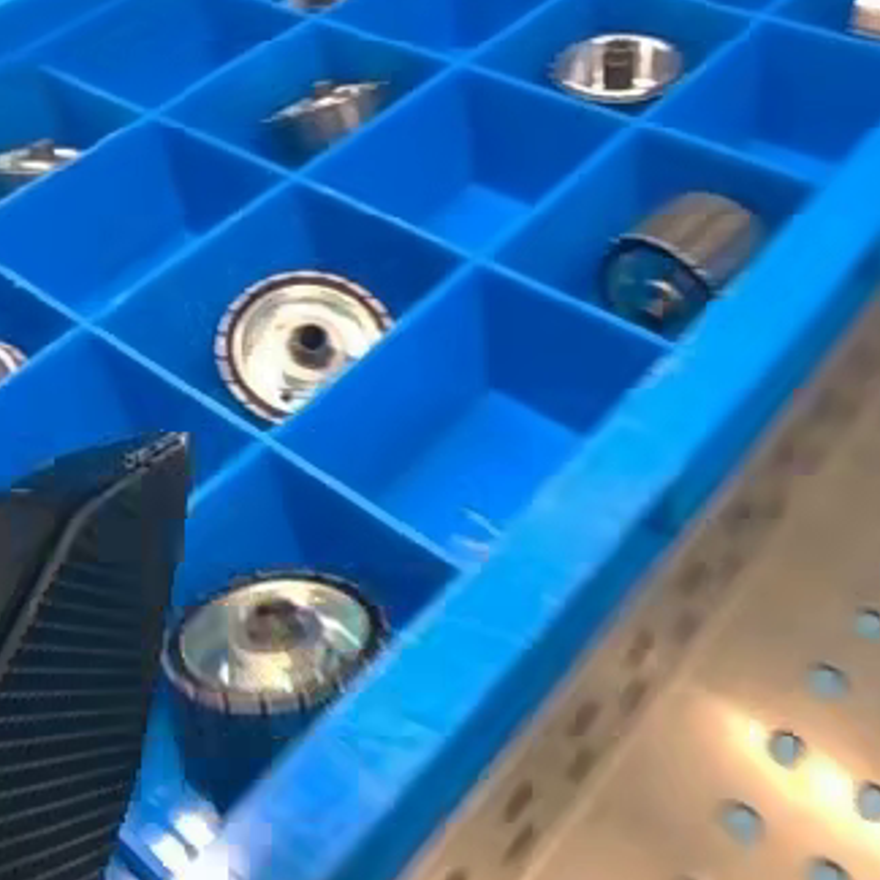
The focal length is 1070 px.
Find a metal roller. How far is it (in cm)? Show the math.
Position in the image: (272, 645)
Endpoints: (177, 739), (337, 579)
Size in pixels = √((337 − 177)² + (739 − 579)²) = 226 px
True size ≈ 3.5 cm
Distance from the camera = focal length × true size / size in pixels = 1070 × 3.5 / 226 = 16.6 cm
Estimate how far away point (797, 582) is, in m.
0.197
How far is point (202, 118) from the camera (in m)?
0.282
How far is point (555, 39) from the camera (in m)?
0.302
